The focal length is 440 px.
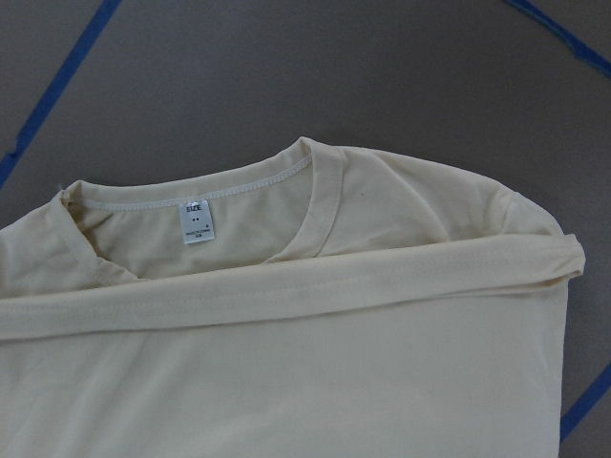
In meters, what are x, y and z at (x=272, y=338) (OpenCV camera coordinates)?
(-0.022, 0.073, 0.289)

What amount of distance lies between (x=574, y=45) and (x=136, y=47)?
0.274 m

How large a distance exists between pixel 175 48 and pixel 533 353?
0.295m

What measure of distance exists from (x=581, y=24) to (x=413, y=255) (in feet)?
0.566

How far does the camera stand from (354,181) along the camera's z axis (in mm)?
282

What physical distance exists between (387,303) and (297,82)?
15.1 centimetres

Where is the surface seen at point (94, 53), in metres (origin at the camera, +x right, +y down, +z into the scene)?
(-0.139, -0.114, 0.288)

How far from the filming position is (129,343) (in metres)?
0.300

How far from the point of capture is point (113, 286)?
0.295 metres

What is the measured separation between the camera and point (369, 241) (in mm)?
286

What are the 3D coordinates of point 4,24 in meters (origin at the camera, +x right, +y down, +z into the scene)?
(-0.201, -0.135, 0.291)

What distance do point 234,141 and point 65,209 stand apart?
4.64 inches

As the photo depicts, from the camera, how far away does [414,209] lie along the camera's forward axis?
28.2 centimetres

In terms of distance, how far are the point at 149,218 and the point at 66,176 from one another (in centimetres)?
6.4

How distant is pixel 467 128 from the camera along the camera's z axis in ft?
0.904

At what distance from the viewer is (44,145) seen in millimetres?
295

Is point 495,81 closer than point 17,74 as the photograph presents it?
Yes

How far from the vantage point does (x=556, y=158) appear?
27.3 centimetres

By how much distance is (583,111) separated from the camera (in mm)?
269
